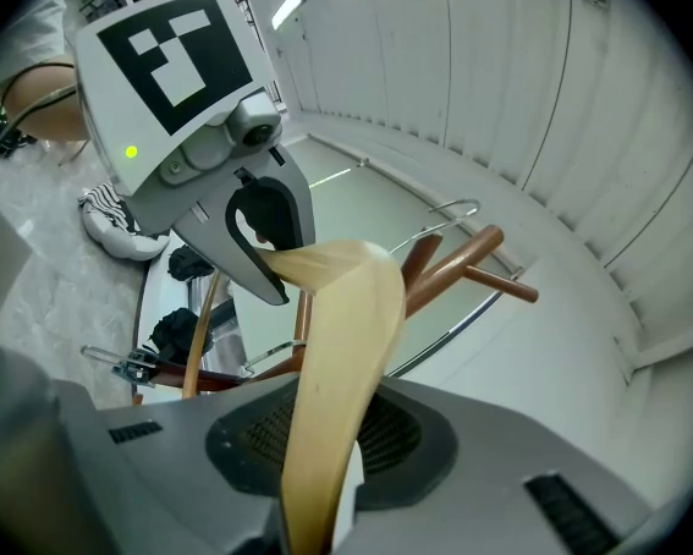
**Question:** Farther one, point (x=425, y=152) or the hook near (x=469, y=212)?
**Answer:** Point (x=425, y=152) is further.

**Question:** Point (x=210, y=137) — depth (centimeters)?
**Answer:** 7.2 cm or so.

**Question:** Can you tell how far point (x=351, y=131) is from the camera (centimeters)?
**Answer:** Roughly 187.4 cm.

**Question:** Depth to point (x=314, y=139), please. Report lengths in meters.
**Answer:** About 2.597 m.

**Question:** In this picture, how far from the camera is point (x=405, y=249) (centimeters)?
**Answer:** About 117.0 cm from the camera.

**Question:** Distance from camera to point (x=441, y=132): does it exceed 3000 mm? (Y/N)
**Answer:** N

